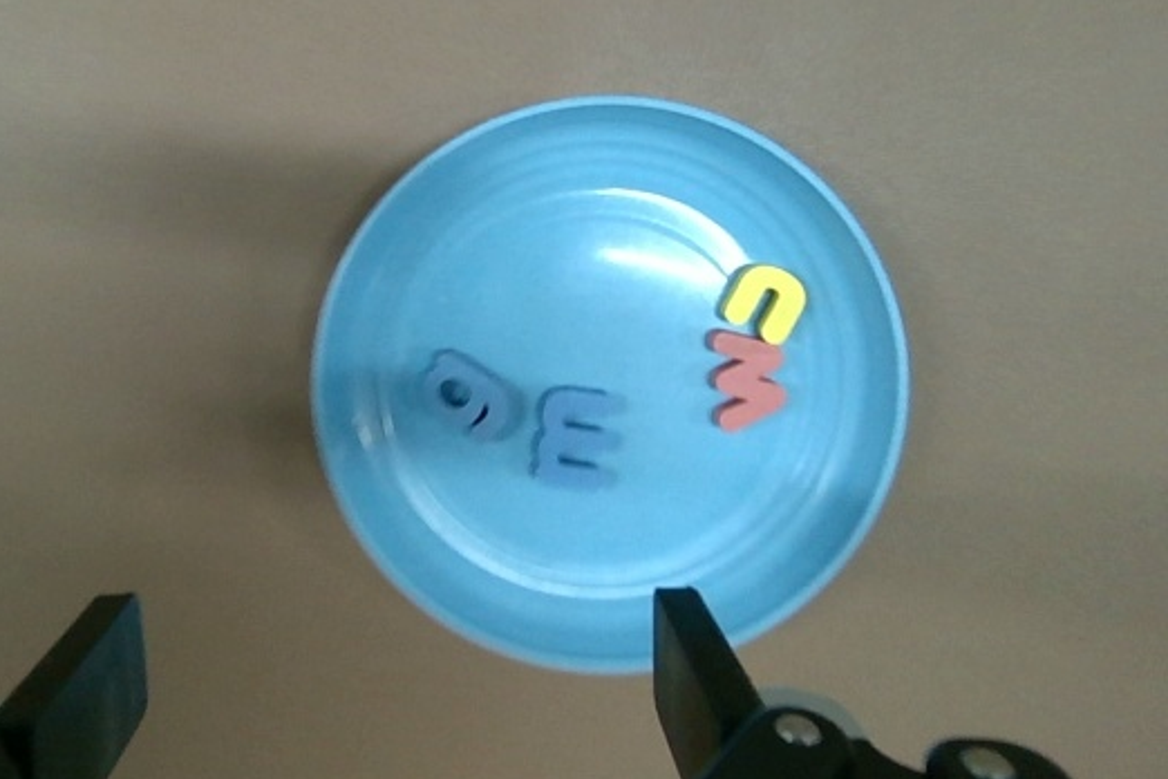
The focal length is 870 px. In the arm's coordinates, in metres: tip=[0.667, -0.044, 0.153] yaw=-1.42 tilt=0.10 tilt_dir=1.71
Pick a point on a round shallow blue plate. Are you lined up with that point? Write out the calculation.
Round shallow blue plate: at (614, 361)
Going straight down, the gripper lands at: (465, 407)
Offset right in the image ≈ 0.052 m
Offset up in the image ≈ 0.016 m
Image right, in the arm's axes = (cos(yaw), sin(yaw)) = (cos(-1.42), sin(-1.42)) = (0.150, -0.989)
Image up, in the arm's axes = (-sin(yaw), cos(yaw)) = (0.989, 0.150)
Move = offset right × image right + offset up × image up = 0.052 × (0.150, -0.989) + 0.016 × (0.989, 0.150) = (0.024, -0.049) m
Target = tip + move = (0.667, -0.044) + (0.024, -0.049) = (0.691, -0.093) m
Distance to move = √(0.024² + (-0.049)²) = 0.055 m
Lined up (within 0.02 m)? 0.055 ≥ 0.02, so no
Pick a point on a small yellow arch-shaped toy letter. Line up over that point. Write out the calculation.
Small yellow arch-shaped toy letter: at (757, 280)
Going straight down, the gripper lands at: (465, 407)
Offset right in the image ≈ 0.098 m
Offset up in the image ≈ 0.046 m
Image right, in the arm's axes = (cos(yaw), sin(yaw)) = (cos(-1.42), sin(-1.42)) = (0.150, -0.989)
Image up, in the arm's axes = (-sin(yaw), cos(yaw)) = (0.989, 0.150)
Move = offset right × image right + offset up × image up = 0.098 × (0.150, -0.989) + 0.046 × (0.989, 0.150) = (0.060, -0.090) m
Target = tip + move = (0.667, -0.044) + (0.060, -0.090) = (0.727, -0.134) m
Distance to move = √(0.060² + (-0.090)²) = 0.108 m
Lined up before moving (within 0.02 m)? 0.108 ≥ 0.02, so no
